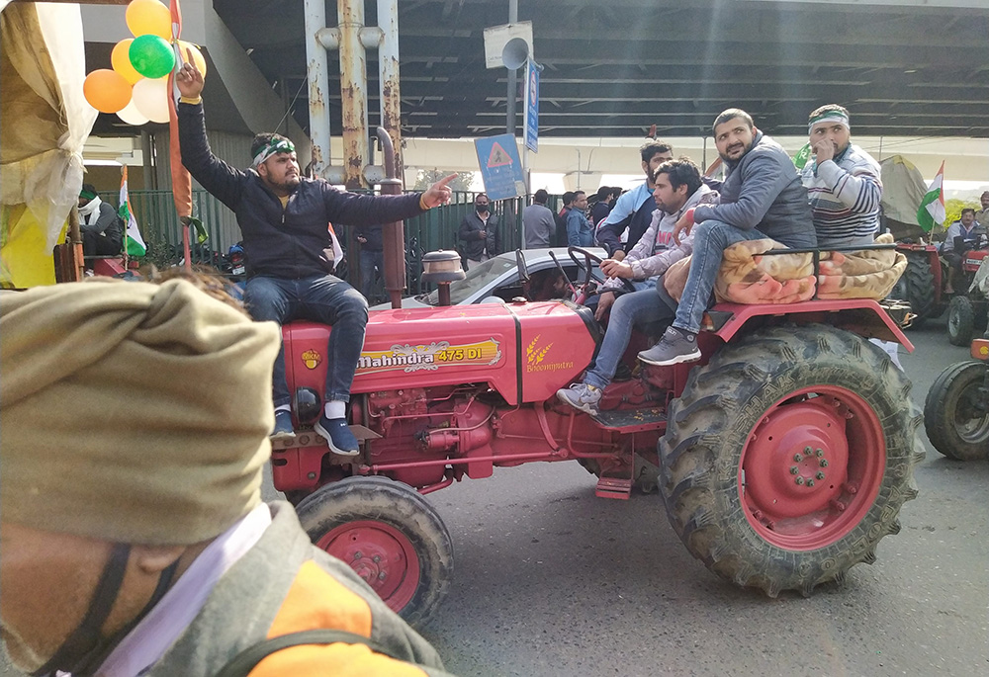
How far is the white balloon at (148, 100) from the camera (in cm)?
414.1
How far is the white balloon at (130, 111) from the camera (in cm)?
460.9
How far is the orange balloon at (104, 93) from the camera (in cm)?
440.2
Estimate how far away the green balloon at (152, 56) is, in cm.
378.3
